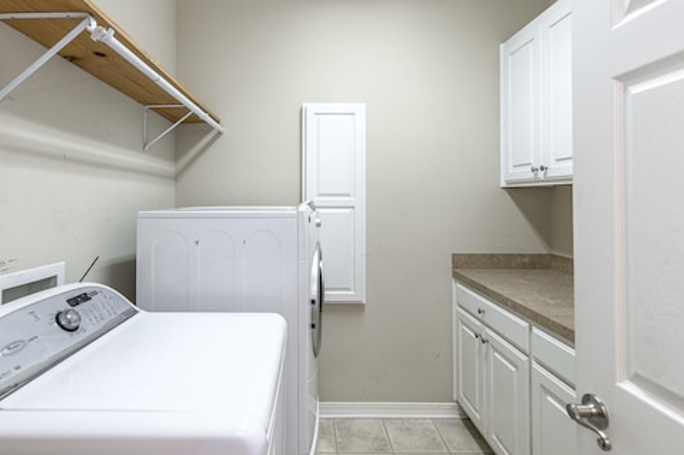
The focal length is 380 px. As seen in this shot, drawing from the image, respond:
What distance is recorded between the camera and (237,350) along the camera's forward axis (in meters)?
1.00

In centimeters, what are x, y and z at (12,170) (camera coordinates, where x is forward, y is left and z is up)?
(103, 96, 16)

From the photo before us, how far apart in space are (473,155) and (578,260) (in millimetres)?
1772

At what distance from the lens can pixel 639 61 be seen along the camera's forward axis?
0.74 meters

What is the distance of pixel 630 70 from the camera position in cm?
76

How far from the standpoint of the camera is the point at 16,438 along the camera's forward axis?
0.62m

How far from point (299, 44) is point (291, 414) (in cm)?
214

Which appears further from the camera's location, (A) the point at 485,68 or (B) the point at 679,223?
(A) the point at 485,68

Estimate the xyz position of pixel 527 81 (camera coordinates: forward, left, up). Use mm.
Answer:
(2247, -1052, 843)

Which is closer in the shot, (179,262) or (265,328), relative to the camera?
(265,328)

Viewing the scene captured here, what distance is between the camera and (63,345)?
916mm

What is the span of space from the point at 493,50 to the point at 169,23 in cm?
210

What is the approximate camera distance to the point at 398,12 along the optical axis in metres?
2.48

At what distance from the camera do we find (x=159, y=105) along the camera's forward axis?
1925 mm

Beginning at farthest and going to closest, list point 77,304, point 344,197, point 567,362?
point 344,197 → point 567,362 → point 77,304

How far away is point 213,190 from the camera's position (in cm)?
245

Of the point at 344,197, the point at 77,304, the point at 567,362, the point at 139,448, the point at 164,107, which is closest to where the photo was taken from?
the point at 139,448

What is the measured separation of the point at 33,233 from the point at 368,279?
1.86 metres

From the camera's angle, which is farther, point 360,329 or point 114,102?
point 360,329

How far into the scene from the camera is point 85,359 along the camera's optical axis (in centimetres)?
91

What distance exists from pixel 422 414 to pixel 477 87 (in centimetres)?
215

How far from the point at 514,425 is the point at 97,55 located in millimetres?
2266

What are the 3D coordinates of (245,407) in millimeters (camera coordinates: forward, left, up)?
(730, 185, -337)
